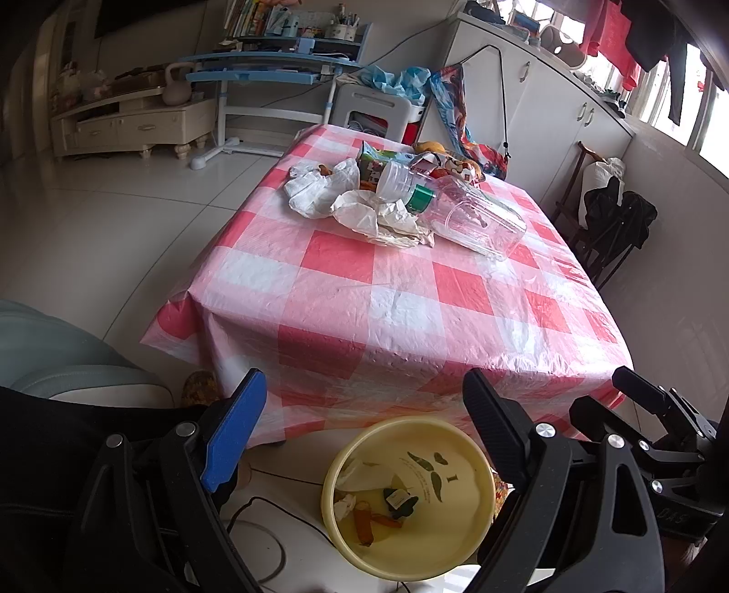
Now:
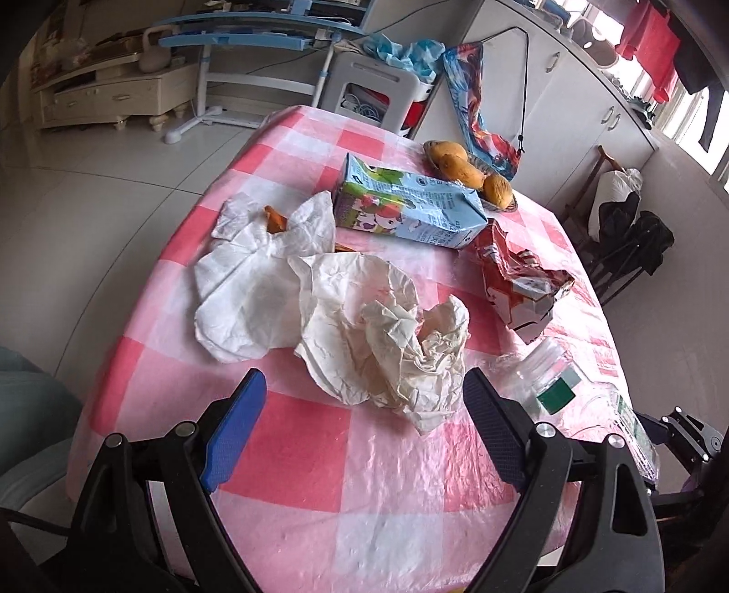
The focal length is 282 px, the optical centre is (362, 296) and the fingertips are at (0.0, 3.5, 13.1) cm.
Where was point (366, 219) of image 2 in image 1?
[375, 175]
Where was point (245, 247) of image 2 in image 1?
[311, 179]
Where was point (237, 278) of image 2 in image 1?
[310, 189]
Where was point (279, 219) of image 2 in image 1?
[327, 169]
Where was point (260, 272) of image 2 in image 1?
[321, 188]
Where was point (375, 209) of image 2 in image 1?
[380, 168]
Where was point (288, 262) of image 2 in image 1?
[334, 187]
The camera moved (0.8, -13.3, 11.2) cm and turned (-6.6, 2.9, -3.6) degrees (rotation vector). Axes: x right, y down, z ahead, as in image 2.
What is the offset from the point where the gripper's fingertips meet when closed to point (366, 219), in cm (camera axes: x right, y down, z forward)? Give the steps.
In image 1: (375, 175)
Lens distortion: too large to triangulate
Depth by eye ≈ 20.0 cm
Right of the camera ≈ 0.2 cm
Down from the camera ≈ -5.6 cm
Offset = (right, down, depth) - fingertips = (0.2, -5.6, 20.0) - (0.0, 3.5, 13.1) = (0.2, -9.1, 6.9) cm
Between the fingers? no
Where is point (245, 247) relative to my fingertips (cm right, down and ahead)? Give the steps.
In image 1: (311, 179)
Lens distortion: too large to triangulate
Depth by eye ≈ 15.2 cm
Right of the camera ≈ -6.8 cm
Down from the camera ≈ -2.9 cm
Offset = (right, down, depth) - fingertips = (-6.8, -2.9, 15.2) - (0.0, 3.5, 13.1) = (-6.8, -6.4, 2.1) cm
Between the fingers? no
